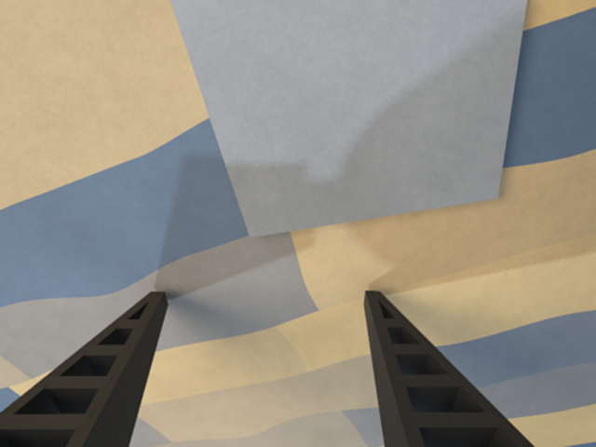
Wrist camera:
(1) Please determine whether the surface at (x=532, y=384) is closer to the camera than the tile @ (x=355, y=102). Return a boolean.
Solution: false
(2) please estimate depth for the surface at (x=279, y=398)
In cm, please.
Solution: 16.0
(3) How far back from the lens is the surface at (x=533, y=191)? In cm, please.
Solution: 10.1
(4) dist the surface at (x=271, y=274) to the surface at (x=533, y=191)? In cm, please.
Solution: 7.5
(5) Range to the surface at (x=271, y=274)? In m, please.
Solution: 0.118
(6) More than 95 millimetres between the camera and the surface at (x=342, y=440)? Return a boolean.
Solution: true
